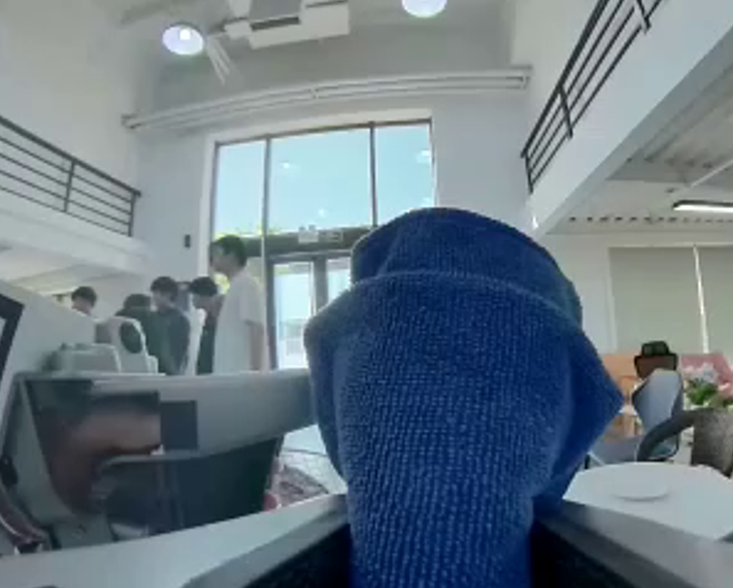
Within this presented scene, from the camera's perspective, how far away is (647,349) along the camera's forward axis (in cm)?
351.2

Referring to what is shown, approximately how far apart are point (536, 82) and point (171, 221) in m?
5.698

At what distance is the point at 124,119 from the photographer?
5362 mm

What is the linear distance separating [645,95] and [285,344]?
5.030m

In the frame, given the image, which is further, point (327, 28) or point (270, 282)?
point (270, 282)

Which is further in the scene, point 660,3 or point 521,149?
point 521,149

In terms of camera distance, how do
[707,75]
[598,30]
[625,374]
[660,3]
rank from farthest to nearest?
[625,374] > [598,30] > [660,3] > [707,75]

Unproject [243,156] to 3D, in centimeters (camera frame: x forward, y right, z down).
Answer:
(593.8, -204.7, -220.6)

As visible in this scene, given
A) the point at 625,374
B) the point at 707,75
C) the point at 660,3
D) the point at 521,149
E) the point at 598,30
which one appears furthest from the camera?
the point at 521,149

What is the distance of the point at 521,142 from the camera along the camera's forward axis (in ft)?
16.105

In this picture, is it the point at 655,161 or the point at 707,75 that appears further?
the point at 655,161

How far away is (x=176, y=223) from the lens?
5623 millimetres

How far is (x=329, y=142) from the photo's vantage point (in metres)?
5.718

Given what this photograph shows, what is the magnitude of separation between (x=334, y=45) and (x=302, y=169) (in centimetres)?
190.7

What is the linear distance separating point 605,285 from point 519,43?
11.731 ft

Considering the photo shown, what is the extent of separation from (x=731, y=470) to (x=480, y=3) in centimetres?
598.3

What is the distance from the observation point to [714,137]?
213.2cm

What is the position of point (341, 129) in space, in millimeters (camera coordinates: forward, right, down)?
(5697, -448, -2576)

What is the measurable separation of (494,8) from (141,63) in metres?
5.619

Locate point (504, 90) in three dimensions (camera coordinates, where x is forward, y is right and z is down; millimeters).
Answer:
(4926, 1953, -3098)

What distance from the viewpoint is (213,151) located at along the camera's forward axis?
588.9cm

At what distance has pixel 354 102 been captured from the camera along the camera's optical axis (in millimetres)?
5327

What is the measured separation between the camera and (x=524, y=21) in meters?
3.747
